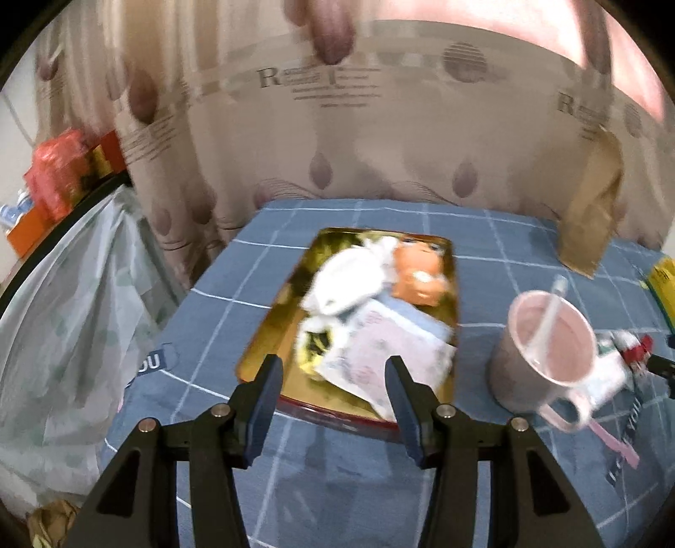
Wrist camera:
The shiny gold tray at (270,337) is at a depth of 0.252m.
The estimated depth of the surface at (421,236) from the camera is 0.308m.
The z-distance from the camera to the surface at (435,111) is 0.335m.
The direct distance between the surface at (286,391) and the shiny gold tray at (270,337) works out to 0.056m.
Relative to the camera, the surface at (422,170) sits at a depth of 0.425m.
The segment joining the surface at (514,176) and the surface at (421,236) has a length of 0.290m.
